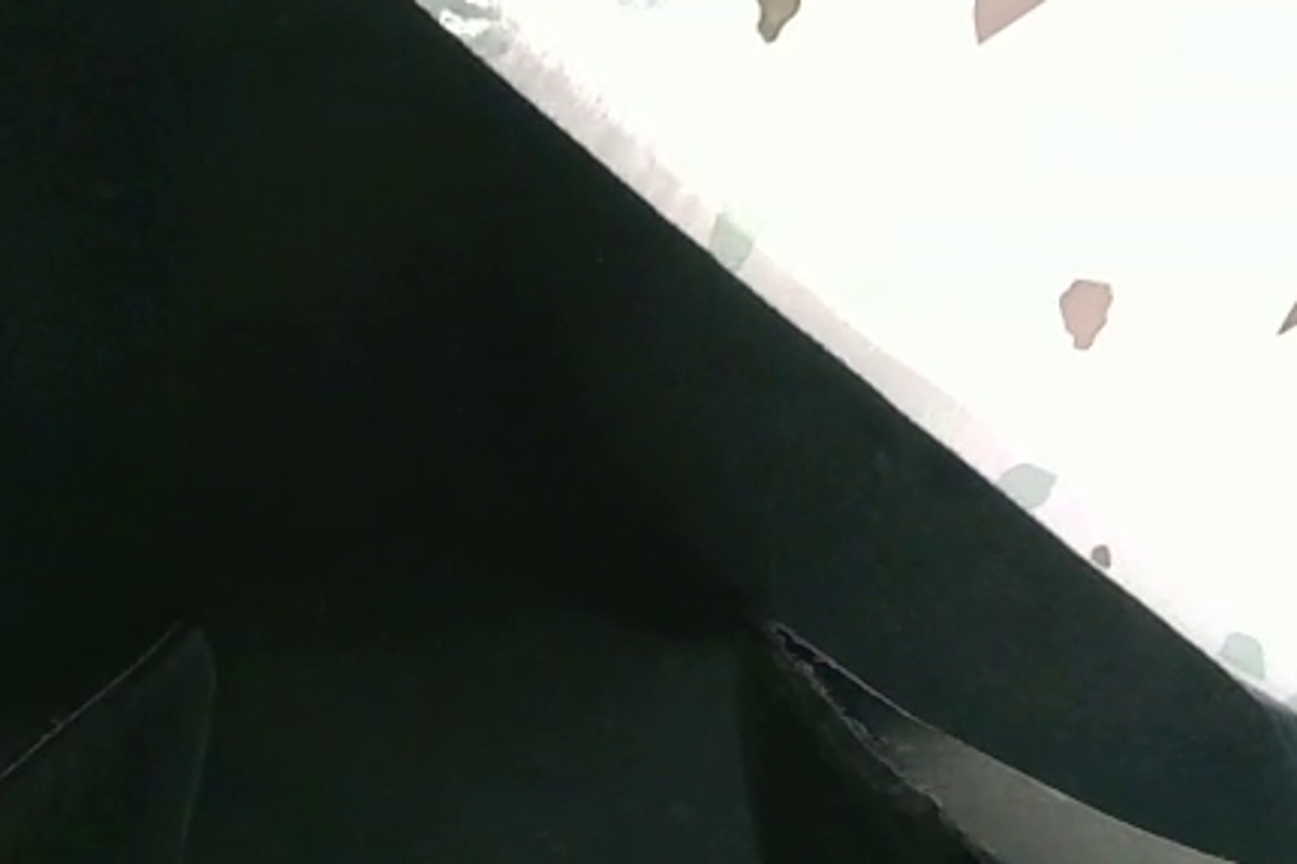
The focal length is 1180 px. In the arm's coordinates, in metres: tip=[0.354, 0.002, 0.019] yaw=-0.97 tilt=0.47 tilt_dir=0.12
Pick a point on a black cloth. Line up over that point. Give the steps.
Black cloth: at (52, 272)
Going straight down, the gripper lands at: (454, 607)
Offset right in the image ≈ -0.043 m
Offset up in the image ≈ 0.048 m
Image right, in the arm's axes = (cos(yaw), sin(yaw)) = (cos(-0.97), sin(-0.97)) = (0.565, -0.825)
Image up, in the arm's axes = (-sin(yaw), cos(yaw)) = (0.825, 0.565)
Move = offset right · image right + offset up · image up = -0.043 · (0.565, -0.825) + 0.048 · (0.825, 0.565) = (0.015, 0.063) m
Goal = tip + move = (0.354, 0.002) + (0.015, 0.063) = (0.369, 0.065) m
Distance to move = √(0.015² + 0.063²) = 0.065 m
Lined up before the move (within 0.02 m)? 0.065 ≥ 0.02, so no
